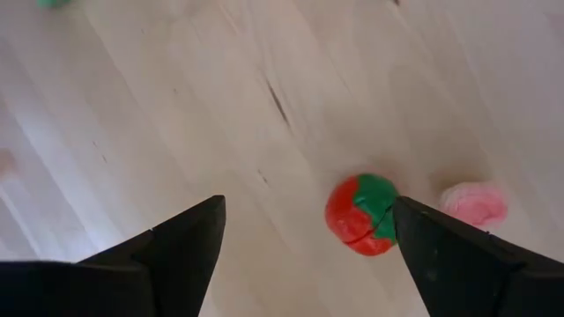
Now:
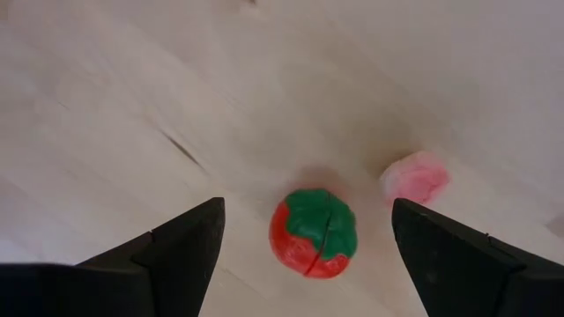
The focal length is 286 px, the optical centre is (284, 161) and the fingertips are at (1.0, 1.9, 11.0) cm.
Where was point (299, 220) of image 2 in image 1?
[363, 198]
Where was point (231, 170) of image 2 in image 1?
[314, 138]
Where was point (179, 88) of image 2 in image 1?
[301, 55]
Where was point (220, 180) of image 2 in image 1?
[301, 144]
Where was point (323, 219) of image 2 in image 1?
[384, 205]
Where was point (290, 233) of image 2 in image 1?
[352, 205]
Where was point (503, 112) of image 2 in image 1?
out of view
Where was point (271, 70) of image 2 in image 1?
[386, 67]
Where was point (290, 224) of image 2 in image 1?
[355, 198]
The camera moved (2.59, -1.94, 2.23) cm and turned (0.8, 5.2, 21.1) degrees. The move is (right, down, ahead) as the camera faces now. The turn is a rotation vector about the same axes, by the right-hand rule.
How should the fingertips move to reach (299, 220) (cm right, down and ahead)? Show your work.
Same point in image 1: (363, 198)
Lens distortion: small
With the camera's turn undone = (363, 198) rotated by (-0.8, -5.2, -21.1) degrees = (345, 175)
Shift in x = 345 − 299 = 46 px
Pixels from centre = 345 − 284 = 61 px
Depth = (focal length × move right − pixels from centre × move ahead) / shift = (286 × 2.59 − 61 × 2.23) / 46 = (740.74 − 136.03) / 46 = 604.71 / 46 = 13.1 cm
Right of the camera = (x − centre x) × depth / focal length = (299 − 284) × 13.1 / 286 = 0.7 cm
Down from the camera = (y − centre y) × depth / focal length = (220 − 161) × 13.1 / 286 = 2.7 cm
Offset = (right, down, depth) − fingertips = (0.7, 2.7, 13.1) − (1.0, 1.9, 11.0) = (-0.3, 0.8, 2.1) cm
Between the fingers? no
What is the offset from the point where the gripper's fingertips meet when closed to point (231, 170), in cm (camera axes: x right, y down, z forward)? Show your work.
Same point in image 1: (314, 138)
Lens distortion: small
With the camera's turn undone = (314, 138) rotated by (-0.8, -5.2, -21.1) degrees = (279, 138)
Shift in x = 279 − 231 = 48 px
Pixels from centre = 279 − 284 = -5 px
Depth = (focal length × move right − pixels from centre × move ahead) / shift = (286 × 2.59 − (-5) × 2.23) / 48 = (740.74 − (-11.15)) / 48 = 751.89 / 48 = 15.7 cm
Right of the camera = (x − centre x) × depth / focal length = (231 − 284) × 15.7 / 286 = -2.9 cm
Down from the camera = (y − centre y) × depth / focal length = (170 − 161) × 15.7 / 286 = 0.5 cm
Offset = (right, down, depth) − fingertips = (-2.9, 0.5, 15.7) − (1.0, 1.9, 11.0) = (-3.9, -1.4, 4.7) cm
Between the fingers? no
